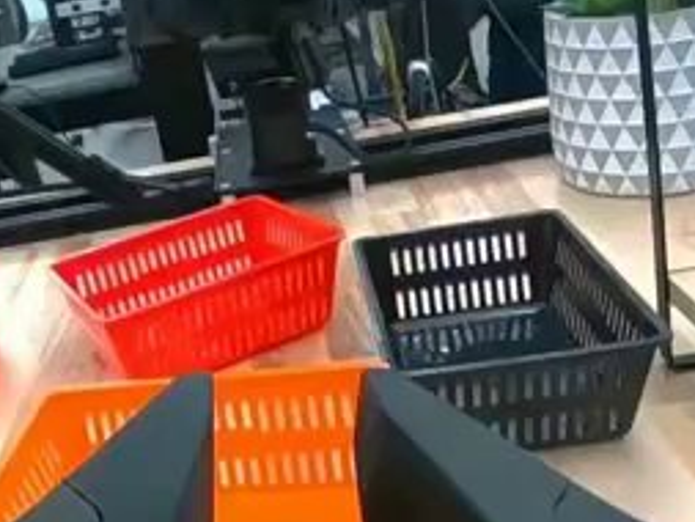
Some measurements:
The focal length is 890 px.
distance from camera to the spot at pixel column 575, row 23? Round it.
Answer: 25 inches
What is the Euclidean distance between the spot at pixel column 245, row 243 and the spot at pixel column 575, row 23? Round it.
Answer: 10 inches
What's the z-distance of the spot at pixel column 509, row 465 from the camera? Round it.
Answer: 3 inches
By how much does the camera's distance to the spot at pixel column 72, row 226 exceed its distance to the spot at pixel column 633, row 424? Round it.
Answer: 14 inches
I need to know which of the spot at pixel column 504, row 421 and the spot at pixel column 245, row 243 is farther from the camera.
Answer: the spot at pixel column 245, row 243
